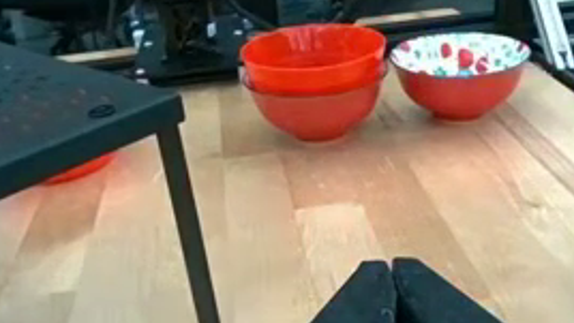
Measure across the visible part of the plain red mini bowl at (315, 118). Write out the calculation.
Physical size ≈ 9.3 cm
Opposite edges: (262, 111), (377, 102)
Size in the image = √((377 − 262)² + (111 − 102)²) = 115 px
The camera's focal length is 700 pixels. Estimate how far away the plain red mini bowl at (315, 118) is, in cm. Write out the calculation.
Distance from the camera = focal length × physical size ÷ size in the image = 700 × 9.3 ÷ 115 = 56.6 cm
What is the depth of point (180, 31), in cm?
72.0
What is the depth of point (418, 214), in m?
0.466
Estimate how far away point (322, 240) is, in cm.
44.3
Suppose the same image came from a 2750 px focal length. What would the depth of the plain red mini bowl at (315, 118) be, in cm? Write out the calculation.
Distance from the camera = focal length × physical size ÷ size in the image = 2750 × 9.3 ÷ 115 = 222.4 cm
